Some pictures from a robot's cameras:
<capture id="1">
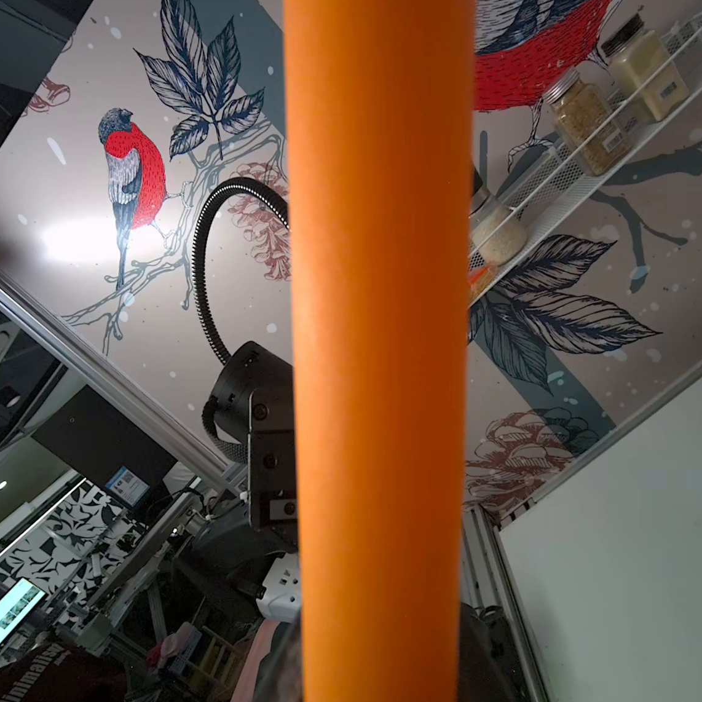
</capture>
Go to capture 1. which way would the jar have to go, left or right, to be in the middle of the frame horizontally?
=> left
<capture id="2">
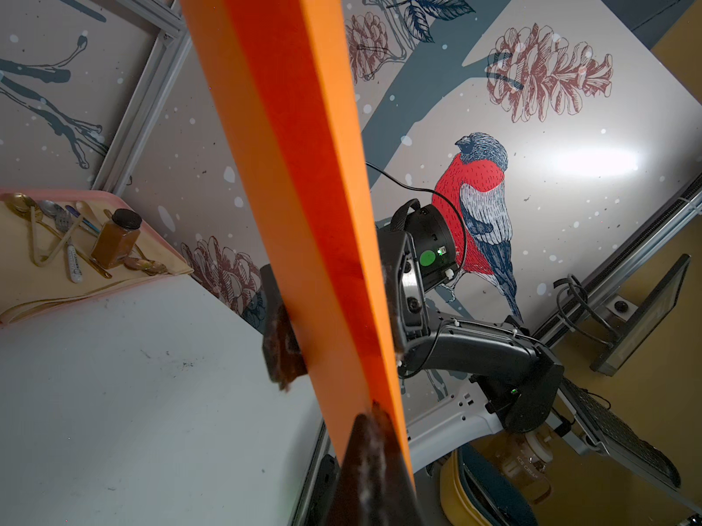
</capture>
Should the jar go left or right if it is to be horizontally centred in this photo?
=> right
